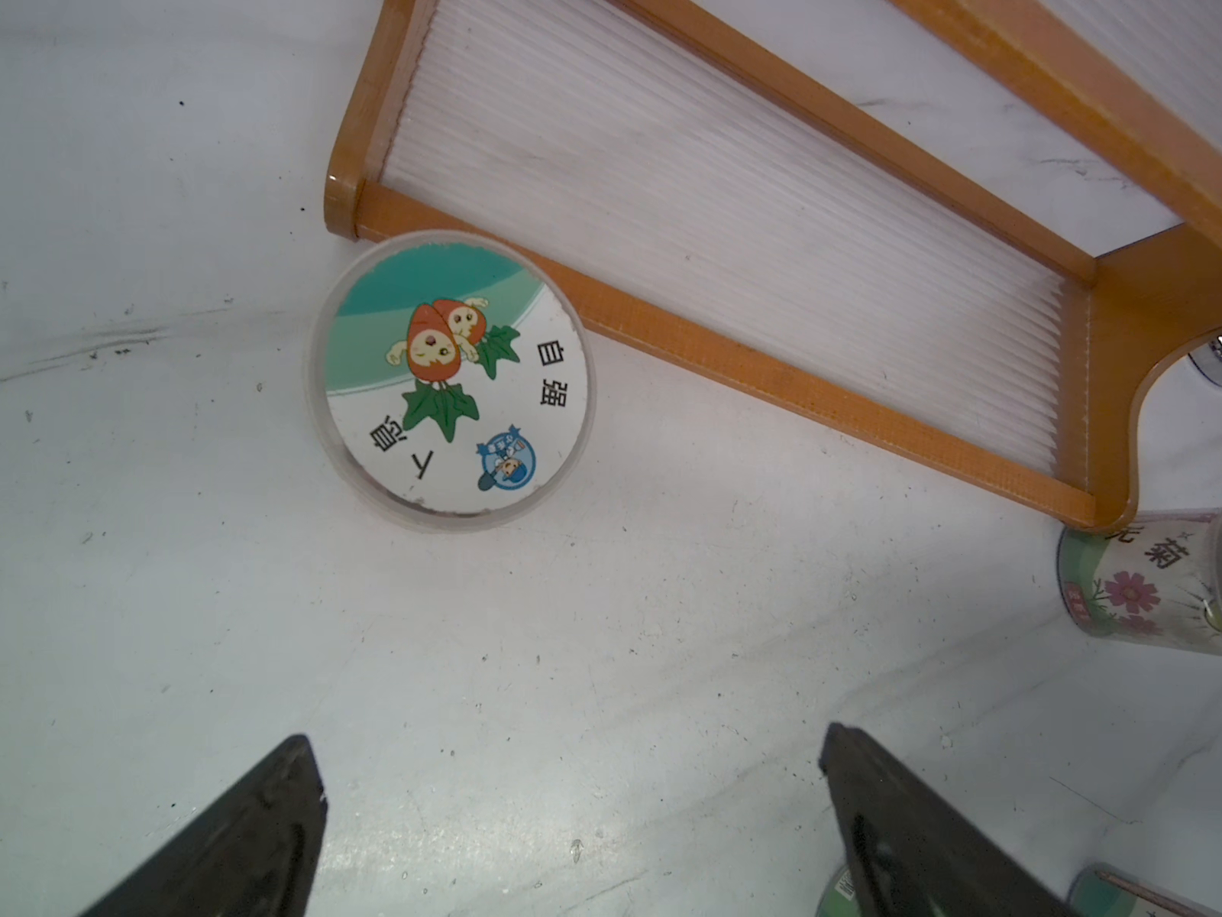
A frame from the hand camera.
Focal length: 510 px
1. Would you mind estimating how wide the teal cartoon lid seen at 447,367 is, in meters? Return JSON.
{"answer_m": 0.081}
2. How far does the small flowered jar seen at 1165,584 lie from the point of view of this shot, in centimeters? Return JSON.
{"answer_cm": 29.7}
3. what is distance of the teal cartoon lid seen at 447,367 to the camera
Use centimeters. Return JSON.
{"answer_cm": 14.7}
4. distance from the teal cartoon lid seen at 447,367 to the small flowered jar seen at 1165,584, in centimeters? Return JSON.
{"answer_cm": 42.0}
